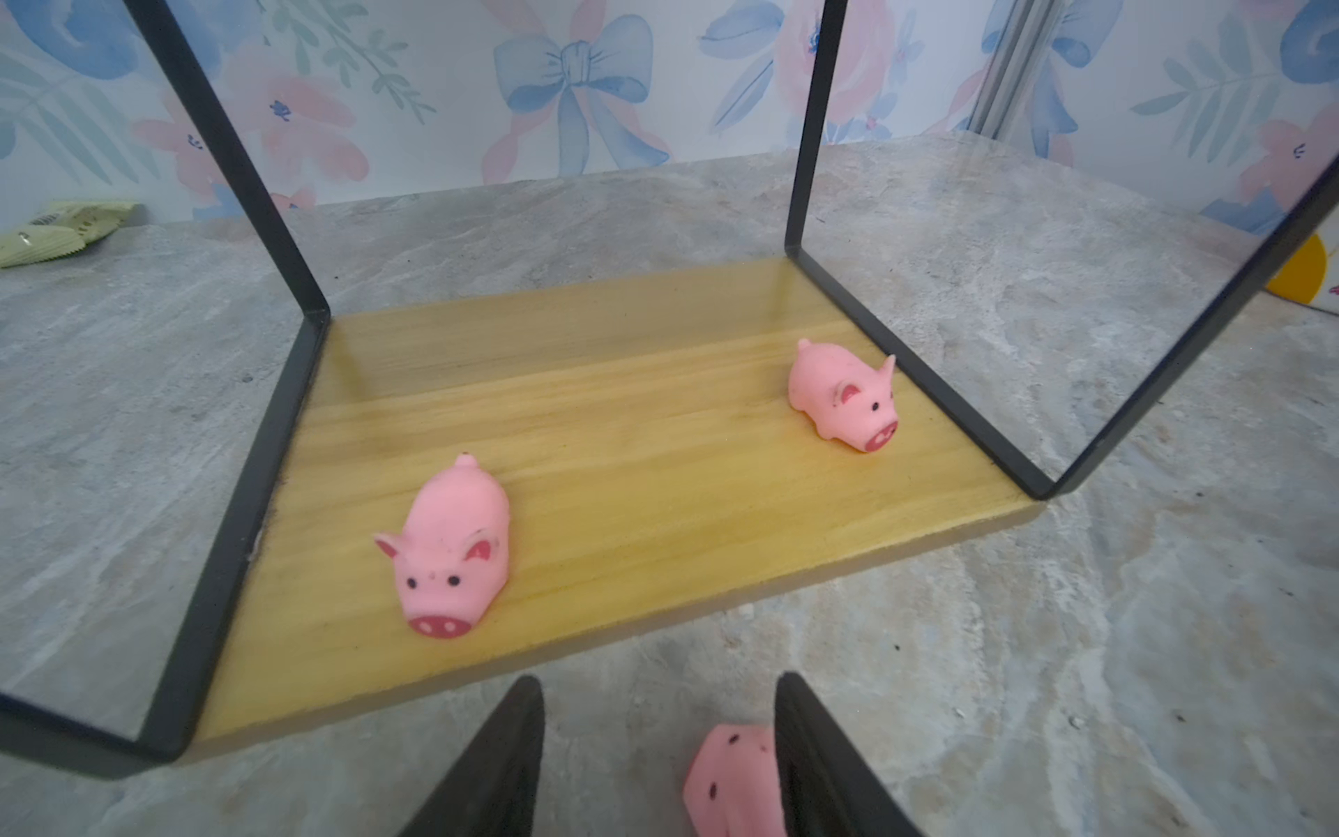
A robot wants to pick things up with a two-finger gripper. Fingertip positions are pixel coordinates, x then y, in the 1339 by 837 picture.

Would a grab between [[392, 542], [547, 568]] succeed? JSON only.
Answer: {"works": true}

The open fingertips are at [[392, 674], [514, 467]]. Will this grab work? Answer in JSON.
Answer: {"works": true}

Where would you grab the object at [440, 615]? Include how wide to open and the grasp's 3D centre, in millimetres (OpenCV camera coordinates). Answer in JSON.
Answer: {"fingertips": [[355, 569], [564, 543]], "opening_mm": 65, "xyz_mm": [-63, 38, 150]}

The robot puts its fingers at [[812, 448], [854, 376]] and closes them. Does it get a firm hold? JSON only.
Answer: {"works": true}

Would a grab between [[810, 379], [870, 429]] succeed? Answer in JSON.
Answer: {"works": false, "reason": "too_narrow"}

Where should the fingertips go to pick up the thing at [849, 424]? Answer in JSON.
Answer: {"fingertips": [[771, 345], [925, 477]]}

